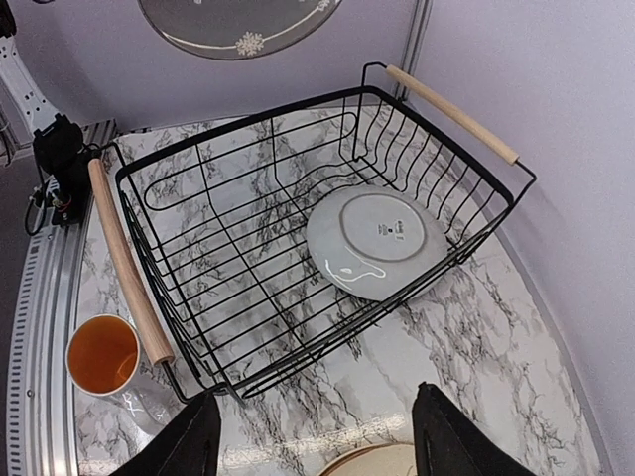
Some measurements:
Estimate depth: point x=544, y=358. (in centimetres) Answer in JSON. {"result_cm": 42}
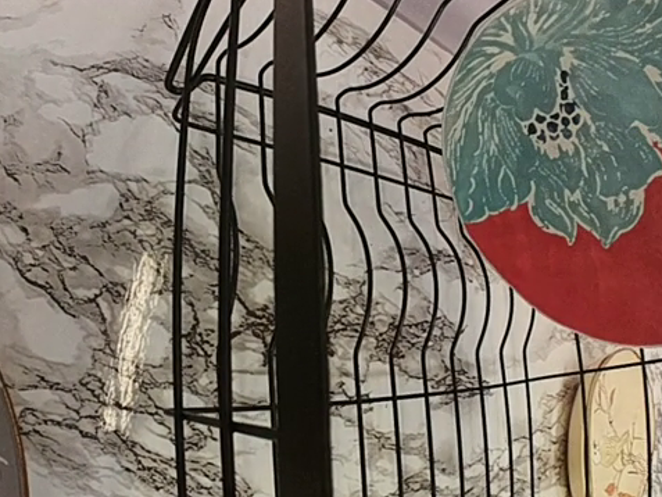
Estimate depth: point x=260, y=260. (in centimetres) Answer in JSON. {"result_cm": 25}
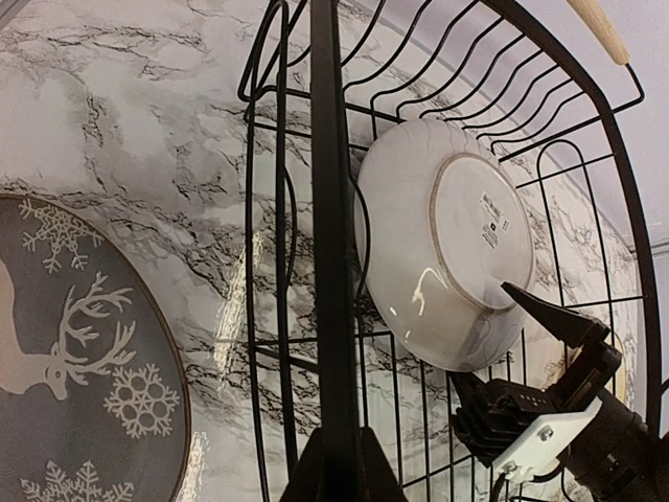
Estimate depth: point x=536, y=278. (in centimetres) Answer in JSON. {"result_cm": 38}
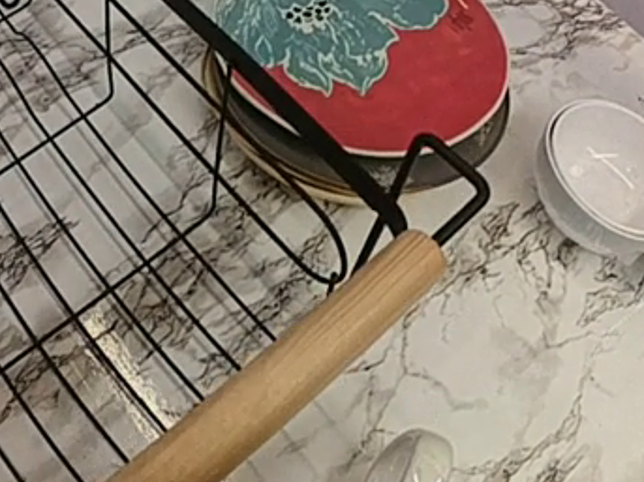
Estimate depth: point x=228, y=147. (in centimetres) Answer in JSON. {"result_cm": 43}
